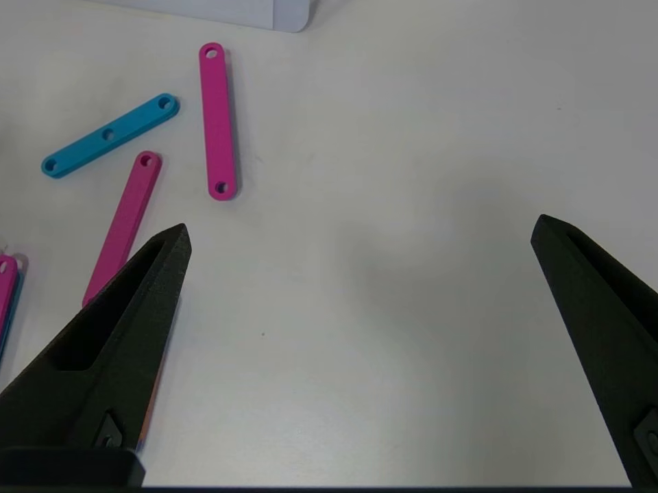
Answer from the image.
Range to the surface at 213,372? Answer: 11.9 in.
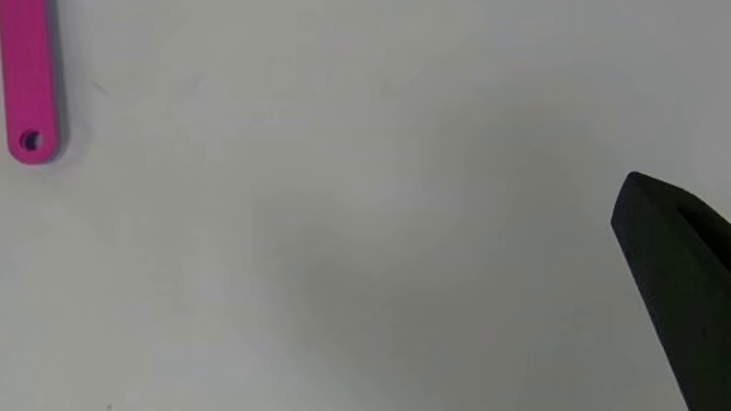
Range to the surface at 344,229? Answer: 12.5 in.
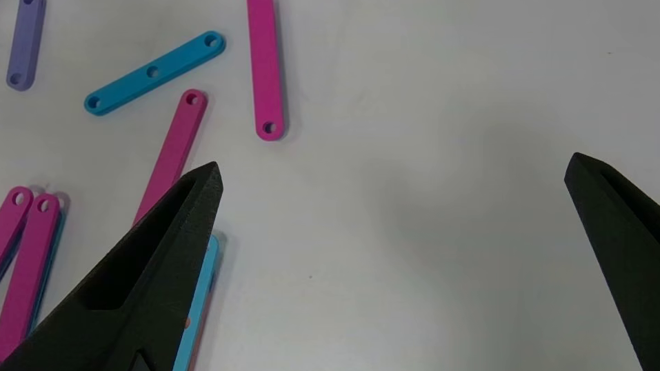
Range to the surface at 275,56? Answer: 13.2 in.
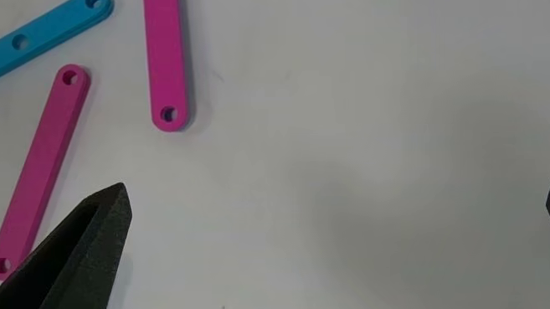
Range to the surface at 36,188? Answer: 12.2 in.
